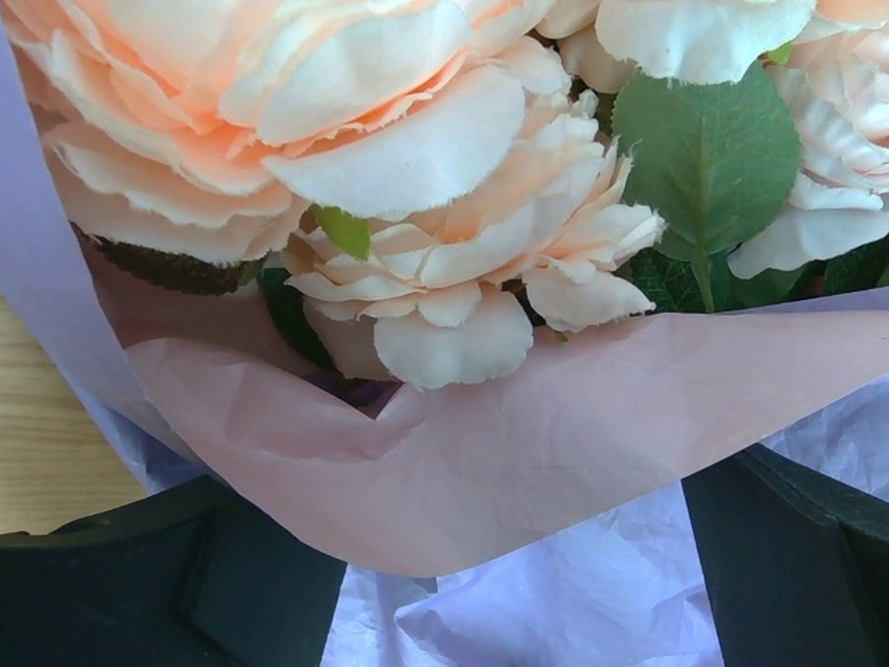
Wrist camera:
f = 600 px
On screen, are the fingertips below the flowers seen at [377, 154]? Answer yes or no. yes
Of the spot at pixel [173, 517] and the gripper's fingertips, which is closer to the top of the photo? the gripper's fingertips
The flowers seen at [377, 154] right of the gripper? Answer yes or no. no
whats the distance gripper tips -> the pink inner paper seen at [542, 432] 5.1cm
